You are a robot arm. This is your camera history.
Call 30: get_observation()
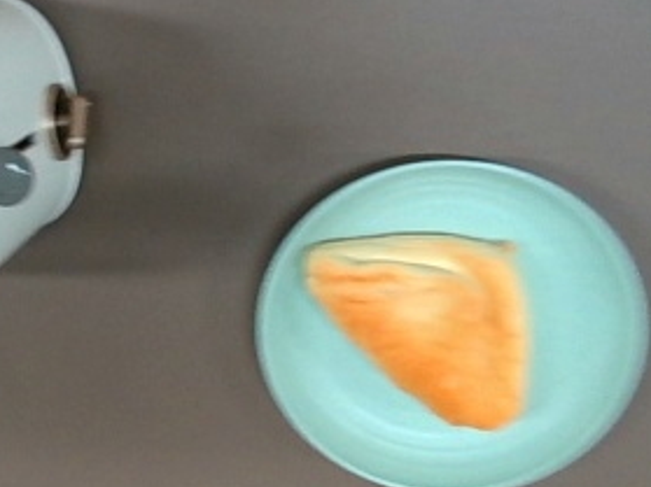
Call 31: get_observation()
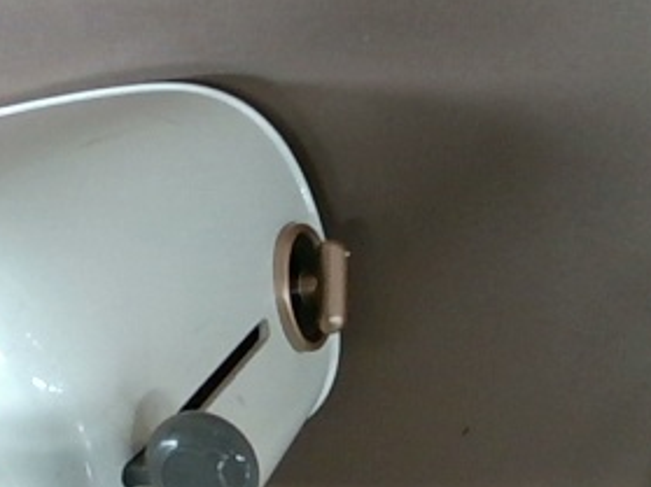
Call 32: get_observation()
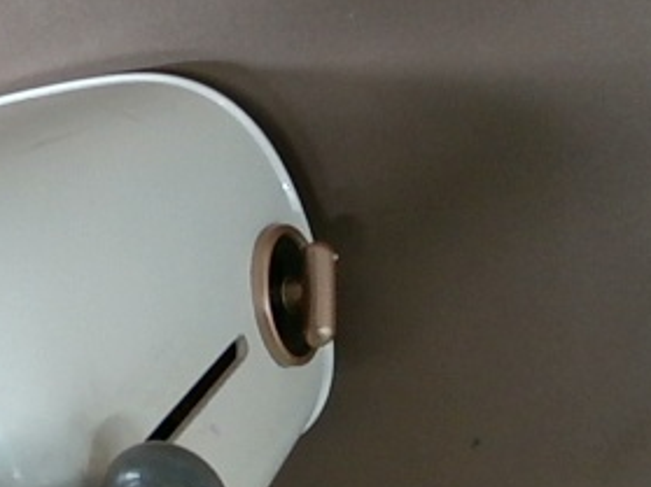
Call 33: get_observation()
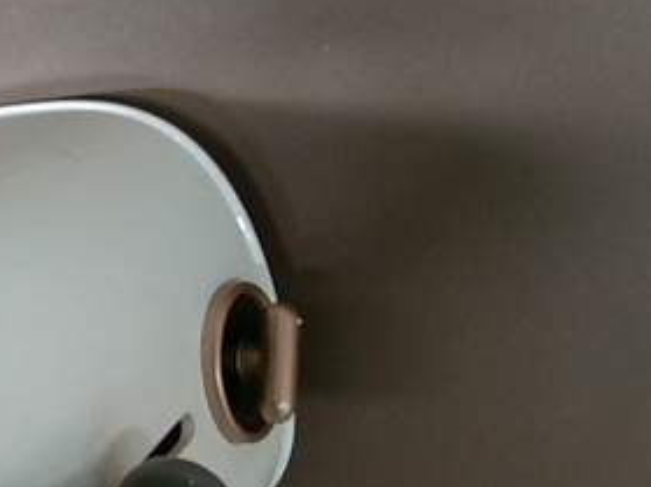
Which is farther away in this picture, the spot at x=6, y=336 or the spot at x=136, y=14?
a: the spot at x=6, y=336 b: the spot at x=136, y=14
b
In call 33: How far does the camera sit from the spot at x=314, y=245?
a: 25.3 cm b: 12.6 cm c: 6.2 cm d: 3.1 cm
a
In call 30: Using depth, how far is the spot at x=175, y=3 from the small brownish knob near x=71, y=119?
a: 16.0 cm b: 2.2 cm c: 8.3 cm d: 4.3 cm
c
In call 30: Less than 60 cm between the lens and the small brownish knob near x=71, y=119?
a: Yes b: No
a
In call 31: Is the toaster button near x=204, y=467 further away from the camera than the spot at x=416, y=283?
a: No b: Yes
a
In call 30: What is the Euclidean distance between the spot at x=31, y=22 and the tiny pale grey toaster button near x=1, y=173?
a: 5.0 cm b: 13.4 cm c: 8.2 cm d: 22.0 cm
b
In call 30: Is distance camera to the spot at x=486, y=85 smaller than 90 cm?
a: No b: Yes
b
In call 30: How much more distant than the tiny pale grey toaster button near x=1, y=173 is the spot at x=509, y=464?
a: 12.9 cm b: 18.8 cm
b
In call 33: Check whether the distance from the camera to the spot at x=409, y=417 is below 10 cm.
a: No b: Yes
a
